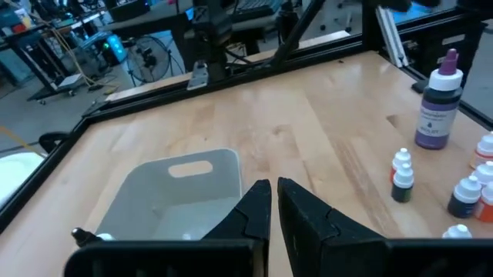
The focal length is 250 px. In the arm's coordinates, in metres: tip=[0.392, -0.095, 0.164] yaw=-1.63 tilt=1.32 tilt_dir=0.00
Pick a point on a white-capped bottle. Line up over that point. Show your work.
White-capped bottle: pixel (457, 231)
Where the gripper would land: below the picture
Offset right in the picture ~ 0.128 m
Offset up in the picture ~ 0.038 m
Picture right, in the arm's axes = (cos(yaw), sin(yaw)) = (cos(-1.63), sin(-1.63)) = (-0.059, -0.998)
Picture up, in the arm's axes = (-sin(yaw), cos(yaw)) = (0.998, -0.059)
Move = offset right * picture right + offset up * picture up = 0.128 * (-0.059, -0.998) + 0.038 * (0.998, -0.059) = (0.030, -0.130) m
Goal = tip + move = (0.392, -0.095) + (0.030, -0.130) = (0.422, -0.225) m
Distance to move = sqrt(0.030**2 + (-0.130)**2) = 0.133 m
Lined up before the move (within 0.02 m)? 0.133 >= 0.02, so no
